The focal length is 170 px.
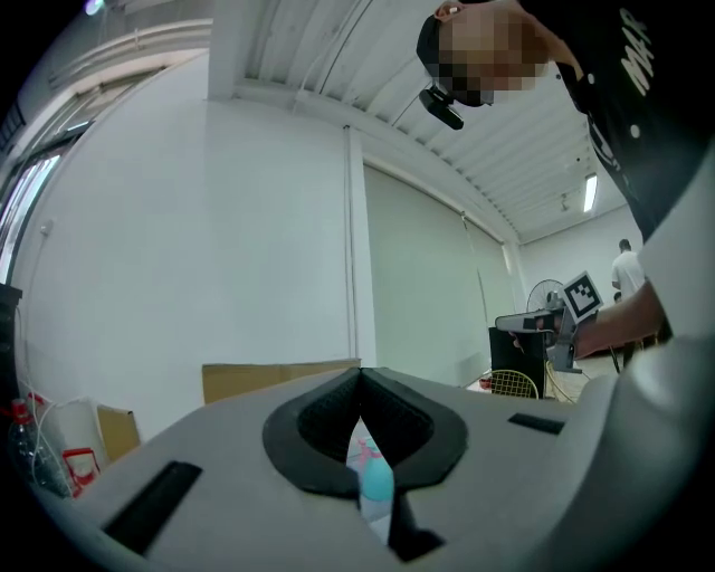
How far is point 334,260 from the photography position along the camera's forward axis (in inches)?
31.14

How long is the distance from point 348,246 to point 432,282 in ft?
2.836

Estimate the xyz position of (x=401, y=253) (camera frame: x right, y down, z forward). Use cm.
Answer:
(33.4, -24.1, 124.5)

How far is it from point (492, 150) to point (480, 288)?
5.483 feet

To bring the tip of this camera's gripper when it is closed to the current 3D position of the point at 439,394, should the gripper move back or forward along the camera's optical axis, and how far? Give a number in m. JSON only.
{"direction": "back", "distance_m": 0.042}

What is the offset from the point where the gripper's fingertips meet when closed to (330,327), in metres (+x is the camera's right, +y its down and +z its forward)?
(-0.126, 0.133, 0.595)

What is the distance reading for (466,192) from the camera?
5.950ft

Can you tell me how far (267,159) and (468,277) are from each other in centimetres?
207.2

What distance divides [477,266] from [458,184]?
41.71 inches

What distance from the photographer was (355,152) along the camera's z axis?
103.5 centimetres

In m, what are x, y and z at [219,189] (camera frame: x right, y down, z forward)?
(-0.640, -0.443, 0.589)

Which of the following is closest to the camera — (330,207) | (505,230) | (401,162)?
(330,207)

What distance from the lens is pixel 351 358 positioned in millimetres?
713

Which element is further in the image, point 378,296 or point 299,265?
point 378,296

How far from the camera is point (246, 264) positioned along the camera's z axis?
23.69 inches

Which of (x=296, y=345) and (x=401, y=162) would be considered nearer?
(x=296, y=345)

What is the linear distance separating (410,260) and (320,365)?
99.7 cm

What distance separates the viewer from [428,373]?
1.098 metres

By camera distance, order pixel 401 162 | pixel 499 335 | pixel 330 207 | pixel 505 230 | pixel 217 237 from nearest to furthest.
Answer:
pixel 217 237
pixel 330 207
pixel 499 335
pixel 401 162
pixel 505 230

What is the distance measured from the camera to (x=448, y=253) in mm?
1588

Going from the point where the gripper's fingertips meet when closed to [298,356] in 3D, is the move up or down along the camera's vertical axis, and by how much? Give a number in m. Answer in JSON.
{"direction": "down", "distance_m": 0.234}

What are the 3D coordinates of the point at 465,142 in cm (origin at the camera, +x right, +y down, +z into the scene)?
(115.6, -153.1, 130.0)

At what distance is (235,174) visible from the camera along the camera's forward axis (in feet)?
2.083

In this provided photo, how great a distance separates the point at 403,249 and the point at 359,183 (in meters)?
0.587

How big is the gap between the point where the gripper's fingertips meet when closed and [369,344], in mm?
669

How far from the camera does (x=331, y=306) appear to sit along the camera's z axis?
731 millimetres

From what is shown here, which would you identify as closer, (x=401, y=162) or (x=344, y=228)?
(x=344, y=228)
